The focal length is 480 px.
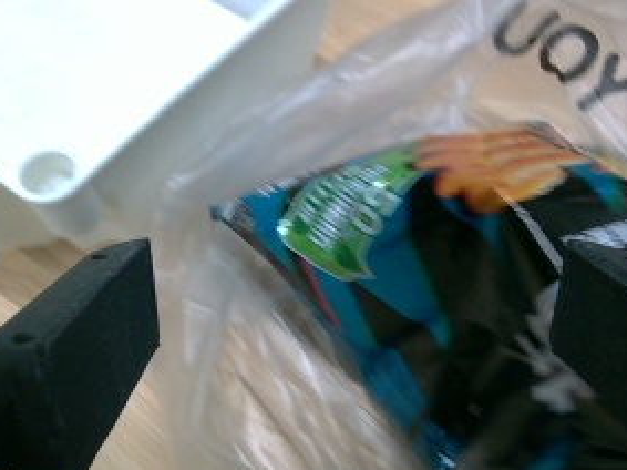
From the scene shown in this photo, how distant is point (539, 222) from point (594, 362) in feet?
0.146

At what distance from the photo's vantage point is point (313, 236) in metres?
0.163

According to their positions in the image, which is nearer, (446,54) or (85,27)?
(446,54)

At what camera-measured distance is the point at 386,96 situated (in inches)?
7.65

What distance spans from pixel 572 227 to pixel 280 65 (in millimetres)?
154

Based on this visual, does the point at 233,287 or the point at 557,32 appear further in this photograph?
the point at 557,32

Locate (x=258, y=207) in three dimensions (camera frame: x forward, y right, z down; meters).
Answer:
(0.177, -0.020, -0.010)

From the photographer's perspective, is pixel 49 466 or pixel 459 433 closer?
pixel 49 466

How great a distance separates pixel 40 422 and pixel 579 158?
0.486 ft

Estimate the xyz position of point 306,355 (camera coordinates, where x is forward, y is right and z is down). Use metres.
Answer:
(0.200, -0.003, 0.050)

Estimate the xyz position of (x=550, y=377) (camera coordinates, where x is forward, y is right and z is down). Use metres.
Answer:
(0.126, 0.062, 0.037)

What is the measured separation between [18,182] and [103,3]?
0.645 ft

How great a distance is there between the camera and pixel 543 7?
0.726ft

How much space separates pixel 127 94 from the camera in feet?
0.840

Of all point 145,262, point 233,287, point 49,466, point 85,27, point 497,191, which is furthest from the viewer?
point 85,27

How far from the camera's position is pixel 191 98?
174 millimetres

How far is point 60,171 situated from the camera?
0.144 metres

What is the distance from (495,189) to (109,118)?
0.201 meters

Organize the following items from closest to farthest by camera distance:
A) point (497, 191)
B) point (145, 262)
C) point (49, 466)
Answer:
point (49, 466) < point (145, 262) < point (497, 191)

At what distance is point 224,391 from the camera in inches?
7.50

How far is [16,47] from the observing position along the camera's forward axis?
26.3 centimetres

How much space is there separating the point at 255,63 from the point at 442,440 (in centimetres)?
16.0

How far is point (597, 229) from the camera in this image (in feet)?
0.390
